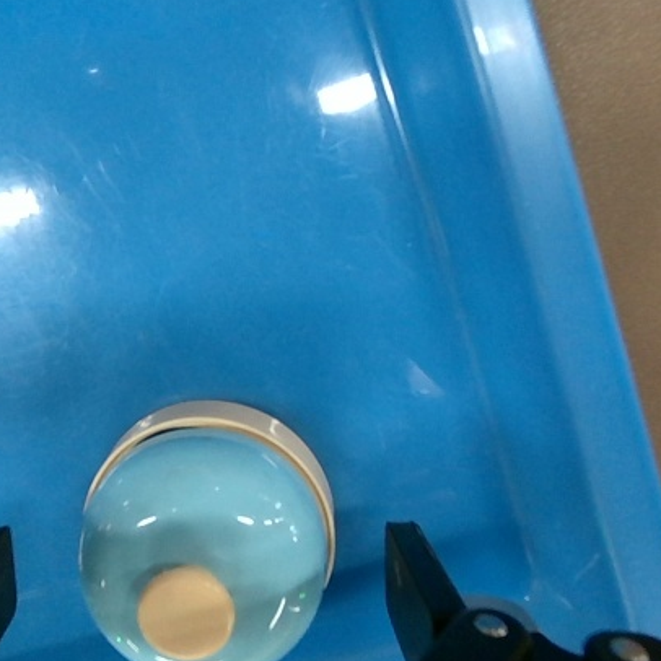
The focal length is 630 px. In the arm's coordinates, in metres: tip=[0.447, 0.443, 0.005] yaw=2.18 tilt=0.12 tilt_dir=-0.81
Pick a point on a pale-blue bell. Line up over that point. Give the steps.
Pale-blue bell: at (205, 541)
Where the gripper would land: (199, 536)
Gap right in the picture ≈ 0.007 m
Gap up in the picture ≈ 0.013 m
Picture right, in the arm's axes = (cos(yaw), sin(yaw)) = (cos(2.18), sin(2.18)) = (-0.572, 0.820)
Picture up, in the arm's axes = (-sin(yaw), cos(yaw)) = (-0.820, -0.572)
Move = gap right × picture right + gap up × picture up = 0.007 × (-0.572, 0.820) + 0.013 × (-0.820, -0.572) = (-0.015, -0.002) m
New position = tip + move = (0.447, 0.443) + (-0.015, -0.002) = (0.432, 0.441) m
Length of the move = √((-0.015)² + (-0.002)²) = 0.015 m
Lined up to begin with (within 0.02 m)? 0.015 < 0.02, so yes
